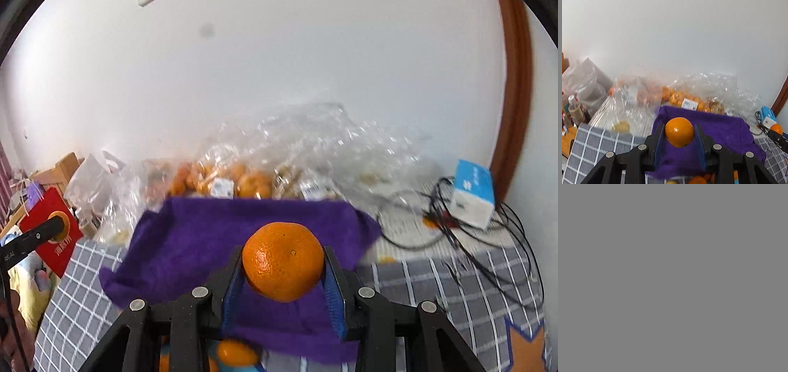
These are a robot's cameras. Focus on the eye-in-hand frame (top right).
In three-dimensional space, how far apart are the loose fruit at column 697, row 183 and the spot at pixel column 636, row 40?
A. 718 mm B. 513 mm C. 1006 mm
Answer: B
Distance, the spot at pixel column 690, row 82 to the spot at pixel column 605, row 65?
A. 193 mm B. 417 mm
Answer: B
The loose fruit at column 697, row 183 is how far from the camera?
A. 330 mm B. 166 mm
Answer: B
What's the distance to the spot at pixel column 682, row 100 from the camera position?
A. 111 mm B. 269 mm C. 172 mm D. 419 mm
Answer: D
